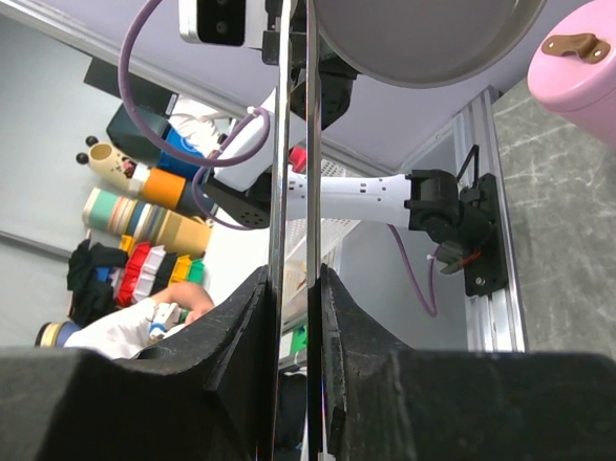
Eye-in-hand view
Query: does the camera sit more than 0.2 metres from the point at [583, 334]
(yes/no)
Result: yes
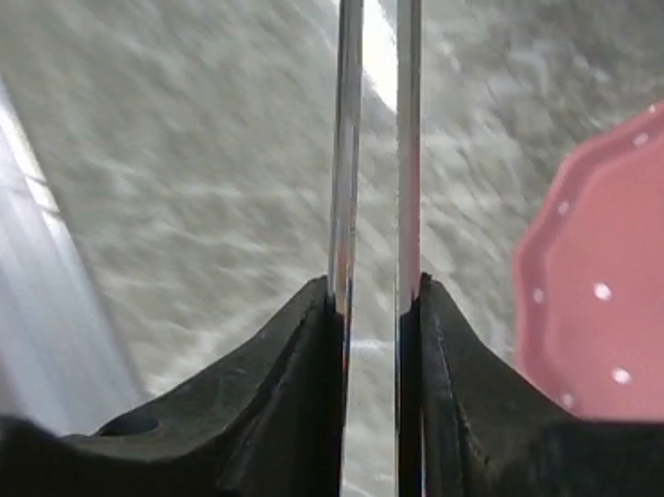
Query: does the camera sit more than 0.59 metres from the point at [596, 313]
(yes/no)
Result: no
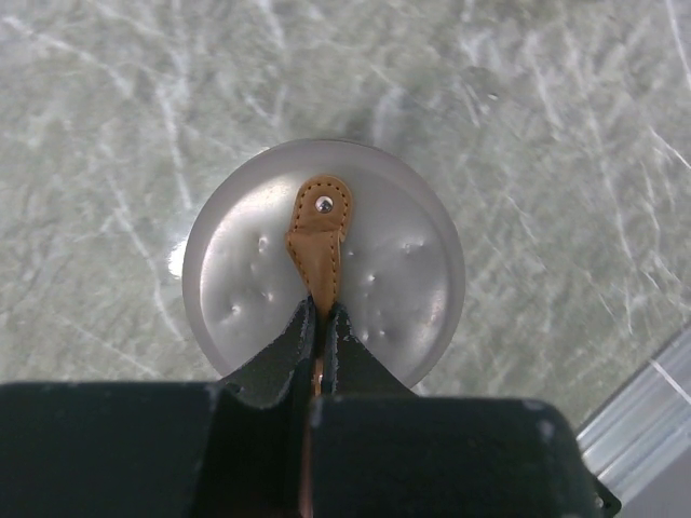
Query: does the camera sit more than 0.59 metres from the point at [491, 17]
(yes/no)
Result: no
